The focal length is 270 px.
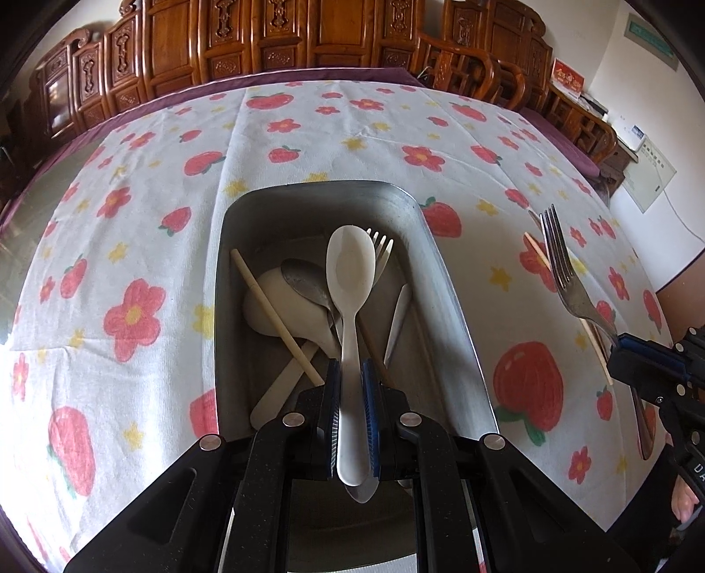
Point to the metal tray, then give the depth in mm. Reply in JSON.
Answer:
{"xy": [450, 287], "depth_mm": 138}

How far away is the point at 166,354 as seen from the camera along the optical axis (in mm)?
155

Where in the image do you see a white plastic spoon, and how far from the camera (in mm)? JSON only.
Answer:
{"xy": [350, 273], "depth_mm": 159}

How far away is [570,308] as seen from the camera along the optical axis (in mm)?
100

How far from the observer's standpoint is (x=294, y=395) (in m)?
0.151

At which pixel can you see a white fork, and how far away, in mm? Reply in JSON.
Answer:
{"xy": [382, 251], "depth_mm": 186}

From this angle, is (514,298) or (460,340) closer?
(460,340)

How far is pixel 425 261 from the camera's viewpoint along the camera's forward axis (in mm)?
163

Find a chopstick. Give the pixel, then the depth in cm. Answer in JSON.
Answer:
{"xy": [276, 315], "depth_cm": 14.8}

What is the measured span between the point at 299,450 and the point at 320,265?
5.62 inches

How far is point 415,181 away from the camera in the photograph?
0.263 meters

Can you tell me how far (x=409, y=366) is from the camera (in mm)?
170

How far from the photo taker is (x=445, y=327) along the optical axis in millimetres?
148

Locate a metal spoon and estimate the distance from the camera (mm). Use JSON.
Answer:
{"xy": [306, 280], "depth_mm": 165}

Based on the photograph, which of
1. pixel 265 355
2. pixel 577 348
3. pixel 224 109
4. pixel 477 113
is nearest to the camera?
pixel 265 355

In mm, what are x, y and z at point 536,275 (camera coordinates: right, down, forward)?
(182, -24, 223)

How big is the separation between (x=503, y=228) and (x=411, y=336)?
0.169 m

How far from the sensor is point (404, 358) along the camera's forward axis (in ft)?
0.566

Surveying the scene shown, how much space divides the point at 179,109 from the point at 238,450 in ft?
1.897

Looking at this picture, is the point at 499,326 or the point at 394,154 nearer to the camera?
the point at 499,326

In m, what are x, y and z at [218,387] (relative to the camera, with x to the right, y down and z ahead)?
(-0.058, 0.038, 0.103)

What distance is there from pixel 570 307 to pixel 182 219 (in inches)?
11.75
